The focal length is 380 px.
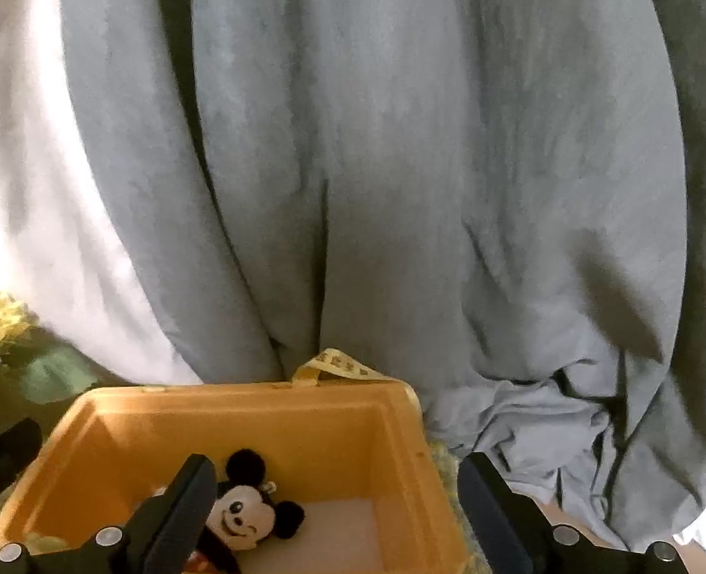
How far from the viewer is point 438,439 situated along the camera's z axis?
38.3 cm

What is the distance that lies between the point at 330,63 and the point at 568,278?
0.25 meters

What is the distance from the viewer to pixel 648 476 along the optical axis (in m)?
0.26

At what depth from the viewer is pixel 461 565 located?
14.4 centimetres

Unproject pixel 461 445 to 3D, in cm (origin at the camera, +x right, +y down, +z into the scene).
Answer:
(12.4, 17.3, 38.9)

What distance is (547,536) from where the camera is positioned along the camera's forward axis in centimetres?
6.1

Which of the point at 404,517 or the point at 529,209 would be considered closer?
the point at 404,517

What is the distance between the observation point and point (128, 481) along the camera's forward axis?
29.3 cm

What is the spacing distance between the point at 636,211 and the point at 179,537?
0.31 metres

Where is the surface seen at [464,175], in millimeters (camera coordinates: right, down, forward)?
(90, -93, 295)

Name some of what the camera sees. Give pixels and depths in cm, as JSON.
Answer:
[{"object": "orange plastic storage box", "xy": [391, 417], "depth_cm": 27.7}, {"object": "small black-and-red plush mouse toy", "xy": [243, 514], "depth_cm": 25.4}]

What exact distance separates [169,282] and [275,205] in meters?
0.11

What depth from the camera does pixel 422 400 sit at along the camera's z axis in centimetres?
37.3

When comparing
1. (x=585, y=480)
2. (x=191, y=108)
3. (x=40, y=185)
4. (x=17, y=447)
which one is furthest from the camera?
(x=585, y=480)

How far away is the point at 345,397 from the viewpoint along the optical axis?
298 millimetres

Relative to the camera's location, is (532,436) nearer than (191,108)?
No

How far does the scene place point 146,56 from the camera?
21.1 cm

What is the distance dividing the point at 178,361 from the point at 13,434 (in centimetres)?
33.3
